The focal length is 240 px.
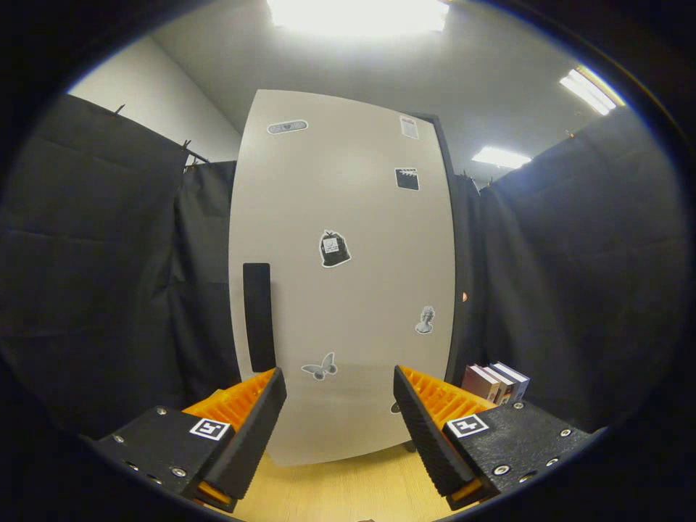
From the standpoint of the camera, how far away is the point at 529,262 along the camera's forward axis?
0.97 m

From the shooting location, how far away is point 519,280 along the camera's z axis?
1.02 metres

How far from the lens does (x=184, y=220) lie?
899 millimetres

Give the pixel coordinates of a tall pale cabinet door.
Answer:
[344,275]

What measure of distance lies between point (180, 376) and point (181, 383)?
35 mm

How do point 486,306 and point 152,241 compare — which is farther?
point 486,306

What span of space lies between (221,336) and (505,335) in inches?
54.03

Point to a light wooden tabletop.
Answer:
(337,489)

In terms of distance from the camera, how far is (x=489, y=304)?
3.873 ft

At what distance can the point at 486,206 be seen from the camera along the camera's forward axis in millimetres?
1349

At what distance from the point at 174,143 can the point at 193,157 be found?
231 millimetres

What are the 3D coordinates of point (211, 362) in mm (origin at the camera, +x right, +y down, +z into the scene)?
(-570, 483, 787)

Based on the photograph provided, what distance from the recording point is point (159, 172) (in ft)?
2.62

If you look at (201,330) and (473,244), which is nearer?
(201,330)

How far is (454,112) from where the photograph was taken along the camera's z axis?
5.798 feet

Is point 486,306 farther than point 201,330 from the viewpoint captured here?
Yes

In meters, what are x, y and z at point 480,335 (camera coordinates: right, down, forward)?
(0.771, 0.483, 1.163)

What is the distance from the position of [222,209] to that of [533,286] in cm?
158.8

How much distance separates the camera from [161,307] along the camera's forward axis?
0.75 m
